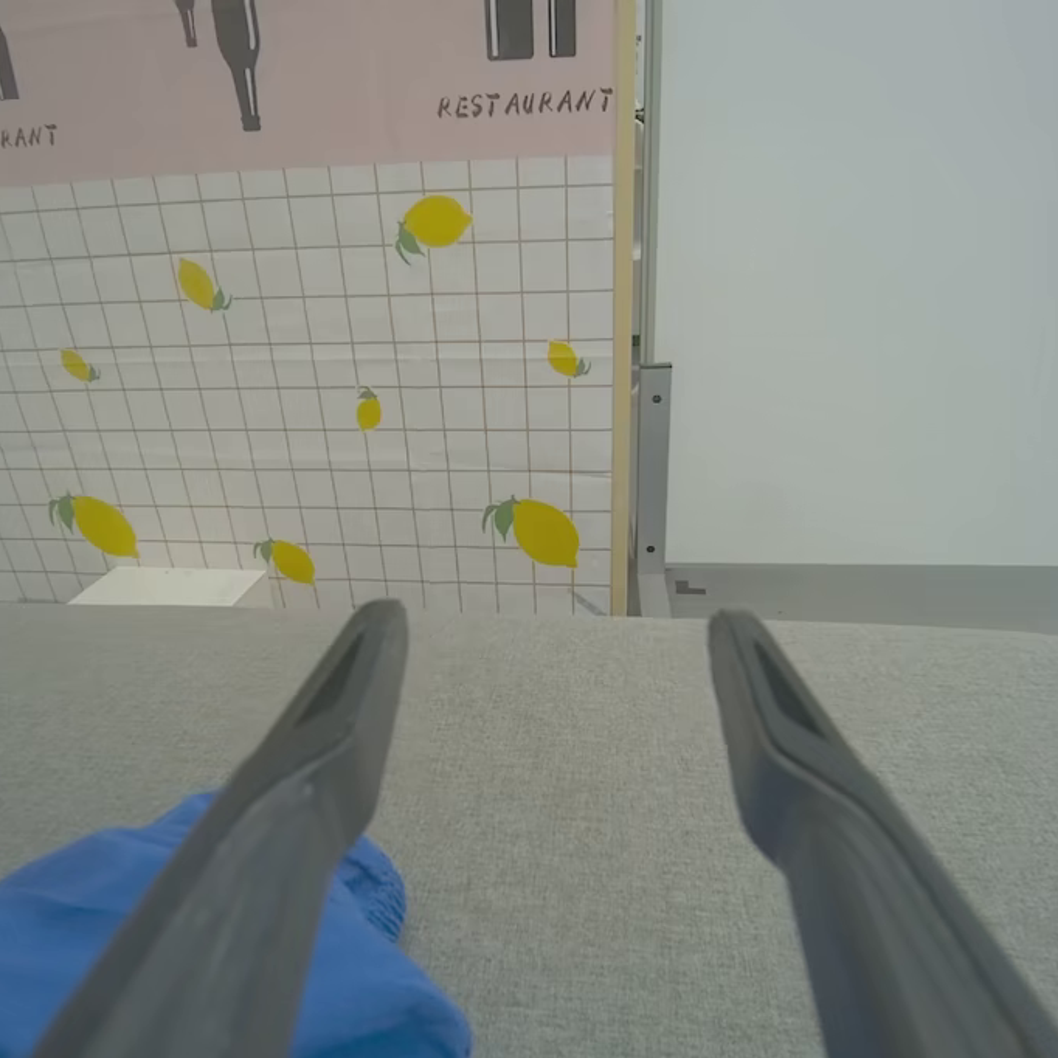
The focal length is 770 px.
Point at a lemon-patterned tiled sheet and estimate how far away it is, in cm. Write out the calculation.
Pixel: (242, 366)
Edges: (123, 180), (136, 563)
Apparent span = sqrt((136 - 123)^2 + (563 - 180)^2) = 383 px
True span: about 47.2 cm
Distance = focal length * true span / apparent span = 770 * 47.2 / 383 = 94.9 cm
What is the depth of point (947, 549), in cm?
106.0
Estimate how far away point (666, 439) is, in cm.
101.0
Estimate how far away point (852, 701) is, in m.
0.351
